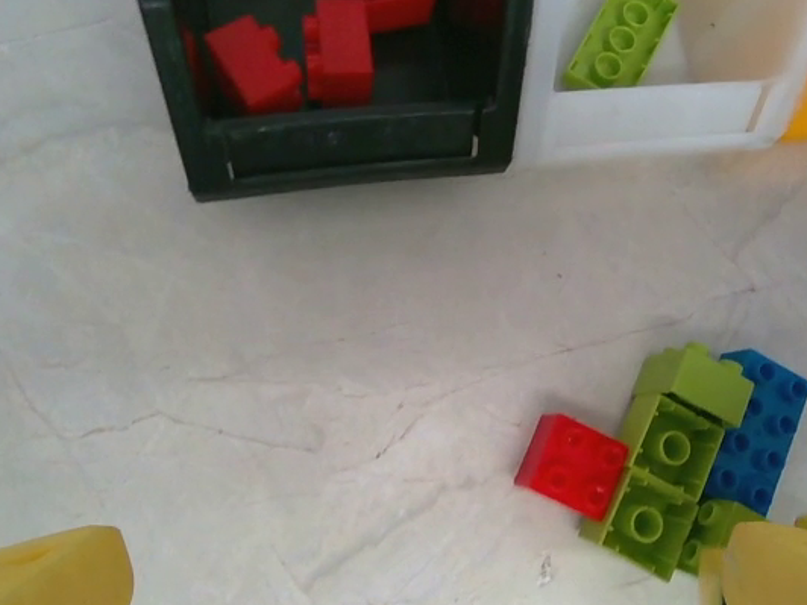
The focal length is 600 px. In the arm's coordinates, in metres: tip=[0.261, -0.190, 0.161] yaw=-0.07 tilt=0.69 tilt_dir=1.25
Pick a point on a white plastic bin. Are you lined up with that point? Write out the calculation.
White plastic bin: at (657, 111)
Going straight down, the gripper lands at: (350, 498)
Offset right in the image ≈ 0.115 m
Offset up in the image ≈ 0.148 m
Image right, in the arm's axes = (cos(yaw), sin(yaw)) = (cos(-0.07), sin(-0.07)) = (0.998, -0.070)
Image up, in the arm's axes = (-sin(yaw), cos(yaw)) = (0.070, 0.998)
Move = offset right × image right + offset up × image up = 0.115 × (0.998, -0.070) + 0.148 × (0.070, 0.998) = (0.125, 0.140) m
Target = tip + move = (0.261, -0.190) + (0.125, 0.140) = (0.386, -0.050) m
Length of the move = √(0.125² + 0.140²) = 0.188 m
Lined up (within 0.02 m)? 0.188 ≥ 0.02, so no
